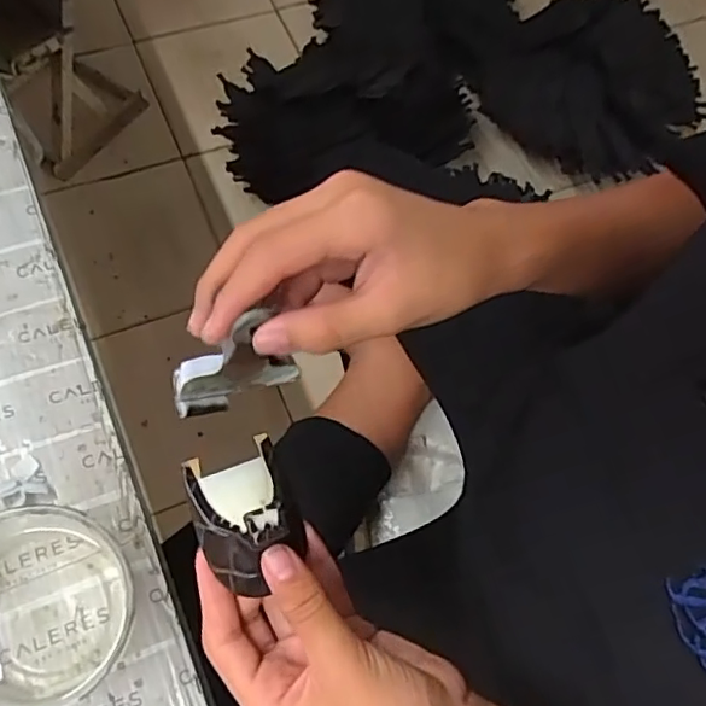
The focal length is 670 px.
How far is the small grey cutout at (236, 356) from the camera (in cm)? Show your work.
Edges: (176, 410), (294, 360)
True span ≈ 5.9 cm
Apparent span = √((294 - 176)² + (410 - 360)²) = 128 px
Depth = focal length · true span / apparent span = 670 · 5.9 / 128 = 30.9 cm
